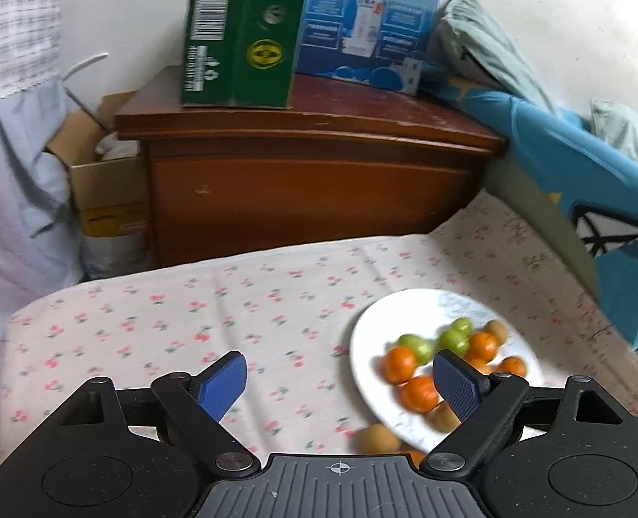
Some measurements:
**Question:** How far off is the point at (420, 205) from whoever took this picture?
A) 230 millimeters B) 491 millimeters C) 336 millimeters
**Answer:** B)

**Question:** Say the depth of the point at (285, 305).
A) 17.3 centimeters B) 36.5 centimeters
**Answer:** B)

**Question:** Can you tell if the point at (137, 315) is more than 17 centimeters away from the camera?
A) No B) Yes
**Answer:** B)

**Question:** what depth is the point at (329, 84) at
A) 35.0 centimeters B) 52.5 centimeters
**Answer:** B)

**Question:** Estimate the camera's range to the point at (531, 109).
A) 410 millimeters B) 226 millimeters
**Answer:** A)

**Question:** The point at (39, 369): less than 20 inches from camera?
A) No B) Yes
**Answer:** B)

